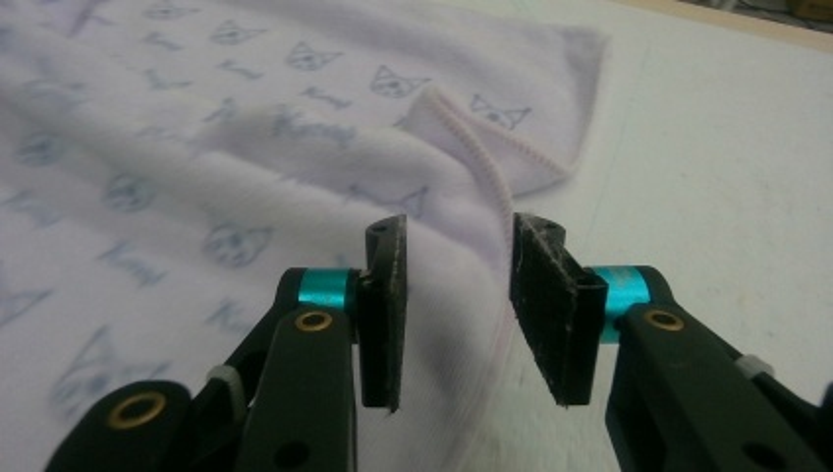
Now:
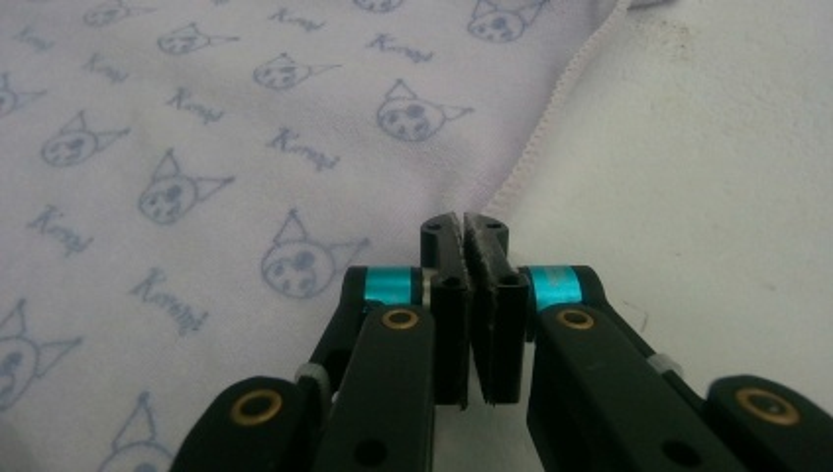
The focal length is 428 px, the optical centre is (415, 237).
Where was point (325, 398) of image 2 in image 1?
on the gripper
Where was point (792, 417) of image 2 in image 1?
on the gripper
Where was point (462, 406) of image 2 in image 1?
on the gripper
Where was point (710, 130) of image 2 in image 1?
out of view
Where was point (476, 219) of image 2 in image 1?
on the gripper
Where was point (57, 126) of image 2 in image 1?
out of view
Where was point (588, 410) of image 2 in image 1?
on the gripper
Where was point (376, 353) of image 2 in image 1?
on the gripper
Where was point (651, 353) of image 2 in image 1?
on the gripper
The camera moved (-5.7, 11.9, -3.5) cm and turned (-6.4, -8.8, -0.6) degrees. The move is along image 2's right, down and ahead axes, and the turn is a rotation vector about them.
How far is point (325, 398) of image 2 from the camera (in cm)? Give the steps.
Match in image 1: it moves with the camera, so can't triangulate
Depth ~ 6.4 cm
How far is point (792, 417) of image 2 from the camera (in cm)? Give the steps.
Match in image 1: it moves with the camera, so can't triangulate
Depth ~ 5.2 cm
